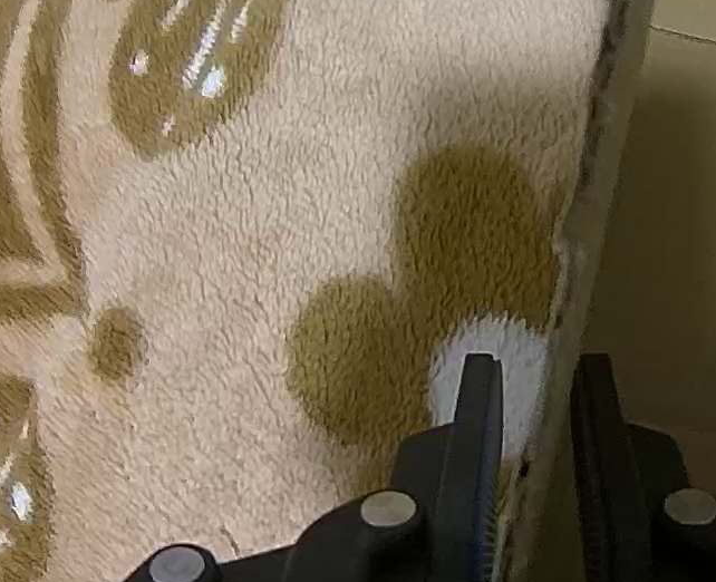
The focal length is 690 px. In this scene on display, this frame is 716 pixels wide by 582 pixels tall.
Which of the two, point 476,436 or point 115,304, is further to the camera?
point 115,304

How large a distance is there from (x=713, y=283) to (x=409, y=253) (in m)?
0.076

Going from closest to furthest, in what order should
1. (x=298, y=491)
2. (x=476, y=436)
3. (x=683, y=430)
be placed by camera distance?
1. (x=476, y=436)
2. (x=683, y=430)
3. (x=298, y=491)

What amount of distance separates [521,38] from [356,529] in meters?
0.144

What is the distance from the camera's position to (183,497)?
0.191 meters

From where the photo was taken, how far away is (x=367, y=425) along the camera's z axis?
0.574 ft

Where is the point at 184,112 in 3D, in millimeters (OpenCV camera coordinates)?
(-59, -56, 218)

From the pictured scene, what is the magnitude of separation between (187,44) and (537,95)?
12.3 cm

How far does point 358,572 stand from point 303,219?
0.130 meters

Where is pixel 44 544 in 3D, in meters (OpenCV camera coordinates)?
(-0.112, 0.087, 0.209)

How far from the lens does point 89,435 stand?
0.672 feet

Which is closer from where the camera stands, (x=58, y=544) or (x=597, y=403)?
(x=597, y=403)

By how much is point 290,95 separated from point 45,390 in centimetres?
13.1

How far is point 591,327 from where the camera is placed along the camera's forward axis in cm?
15.5

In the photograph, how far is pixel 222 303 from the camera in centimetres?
19.7

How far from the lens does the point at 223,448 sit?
0.619ft

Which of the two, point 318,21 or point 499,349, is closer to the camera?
point 499,349

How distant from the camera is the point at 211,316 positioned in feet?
0.648

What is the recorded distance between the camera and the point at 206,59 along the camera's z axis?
0.218 m

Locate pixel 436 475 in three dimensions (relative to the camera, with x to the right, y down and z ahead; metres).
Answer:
(0.010, 0.025, 0.090)

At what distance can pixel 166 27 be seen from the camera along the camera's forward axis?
9.00 inches

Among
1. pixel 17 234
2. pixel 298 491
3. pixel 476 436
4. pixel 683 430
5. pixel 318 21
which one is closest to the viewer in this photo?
pixel 476 436

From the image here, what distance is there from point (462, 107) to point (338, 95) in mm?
38
